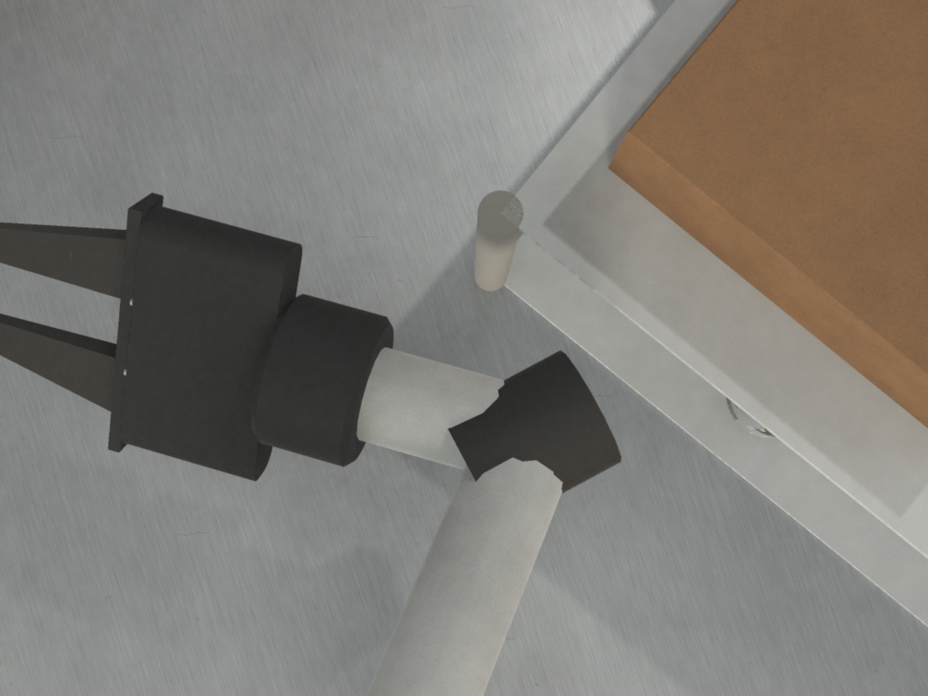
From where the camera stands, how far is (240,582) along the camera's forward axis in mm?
738

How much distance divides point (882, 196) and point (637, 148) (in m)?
0.100

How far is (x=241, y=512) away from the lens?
74.1 cm

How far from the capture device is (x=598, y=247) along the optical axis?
1.812 feet

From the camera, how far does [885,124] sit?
49.1cm

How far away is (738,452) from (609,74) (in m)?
0.248

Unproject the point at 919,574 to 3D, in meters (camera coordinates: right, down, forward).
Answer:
(0.275, 0.136, 0.733)

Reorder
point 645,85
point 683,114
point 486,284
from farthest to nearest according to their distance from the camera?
point 486,284 → point 645,85 → point 683,114

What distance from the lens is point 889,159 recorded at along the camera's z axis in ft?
1.607

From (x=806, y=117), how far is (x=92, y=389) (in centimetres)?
32.7

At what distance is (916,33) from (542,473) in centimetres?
23.5

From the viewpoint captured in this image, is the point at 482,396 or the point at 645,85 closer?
the point at 482,396

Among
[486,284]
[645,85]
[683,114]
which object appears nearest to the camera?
[683,114]

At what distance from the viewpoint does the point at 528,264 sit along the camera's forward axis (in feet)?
2.452

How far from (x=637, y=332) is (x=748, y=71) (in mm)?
272

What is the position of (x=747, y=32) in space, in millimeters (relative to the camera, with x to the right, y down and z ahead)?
(115, -128, 494)

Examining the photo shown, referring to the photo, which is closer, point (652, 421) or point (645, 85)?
point (645, 85)

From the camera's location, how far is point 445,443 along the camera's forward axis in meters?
0.497

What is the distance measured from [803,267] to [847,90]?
75 mm

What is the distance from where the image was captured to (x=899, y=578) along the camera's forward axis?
0.732m

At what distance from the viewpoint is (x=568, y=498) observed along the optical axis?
2.434ft

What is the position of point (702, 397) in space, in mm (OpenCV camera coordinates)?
(146, 30, 741)
